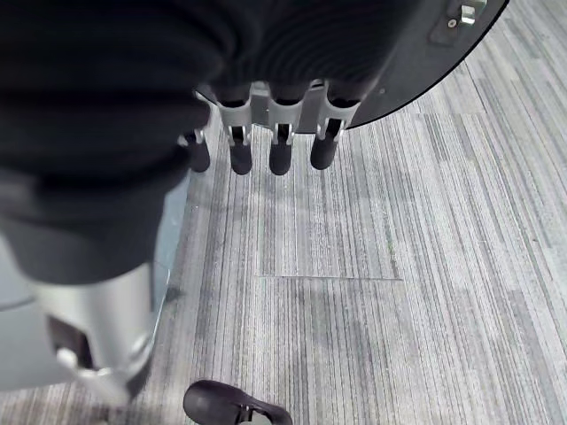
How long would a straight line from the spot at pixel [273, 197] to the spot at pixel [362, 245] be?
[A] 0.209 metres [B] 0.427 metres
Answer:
A
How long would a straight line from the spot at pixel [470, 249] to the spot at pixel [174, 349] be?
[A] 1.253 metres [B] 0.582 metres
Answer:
B
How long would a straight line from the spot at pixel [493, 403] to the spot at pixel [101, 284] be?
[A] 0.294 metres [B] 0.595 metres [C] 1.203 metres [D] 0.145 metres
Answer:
B
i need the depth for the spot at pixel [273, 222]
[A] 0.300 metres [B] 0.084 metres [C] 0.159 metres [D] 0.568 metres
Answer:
D
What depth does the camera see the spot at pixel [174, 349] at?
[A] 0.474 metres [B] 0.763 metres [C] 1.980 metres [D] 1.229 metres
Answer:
A
